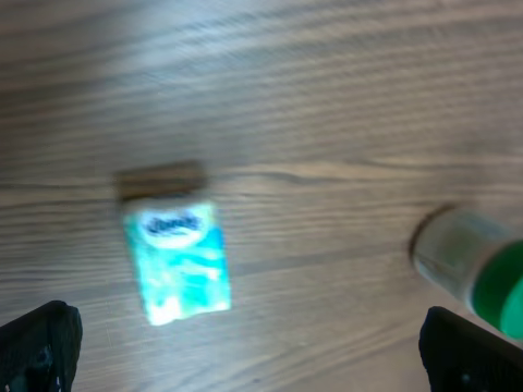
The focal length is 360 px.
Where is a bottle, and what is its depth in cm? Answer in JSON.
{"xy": [505, 273], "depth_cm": 23.2}
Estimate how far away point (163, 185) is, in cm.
21.1
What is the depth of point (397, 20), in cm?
21.8
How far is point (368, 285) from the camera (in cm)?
30.0
